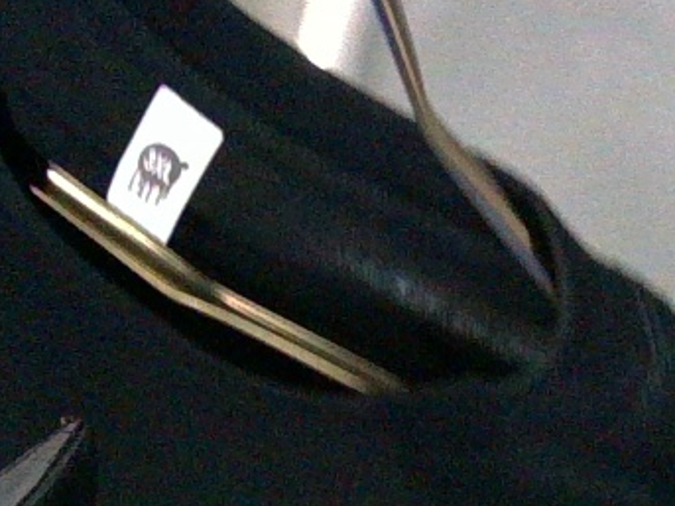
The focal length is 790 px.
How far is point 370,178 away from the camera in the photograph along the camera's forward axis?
0.547ft

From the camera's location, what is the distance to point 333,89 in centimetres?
16.0

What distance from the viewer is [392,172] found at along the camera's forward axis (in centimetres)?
16.4

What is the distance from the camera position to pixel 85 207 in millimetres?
192

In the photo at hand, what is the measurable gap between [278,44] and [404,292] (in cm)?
5.7

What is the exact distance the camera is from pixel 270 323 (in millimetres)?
186

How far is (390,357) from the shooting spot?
0.576 ft

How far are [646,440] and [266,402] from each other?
9.3 centimetres

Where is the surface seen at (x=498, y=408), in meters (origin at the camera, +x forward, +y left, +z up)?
(0.160, -0.033, -0.032)

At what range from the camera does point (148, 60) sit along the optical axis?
0.575 ft

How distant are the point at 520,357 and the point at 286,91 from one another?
2.87 inches

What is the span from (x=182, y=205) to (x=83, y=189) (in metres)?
0.027

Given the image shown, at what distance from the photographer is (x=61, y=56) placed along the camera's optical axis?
0.184 m

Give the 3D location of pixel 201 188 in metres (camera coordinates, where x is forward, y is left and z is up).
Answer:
(0.180, 0.031, 0.015)
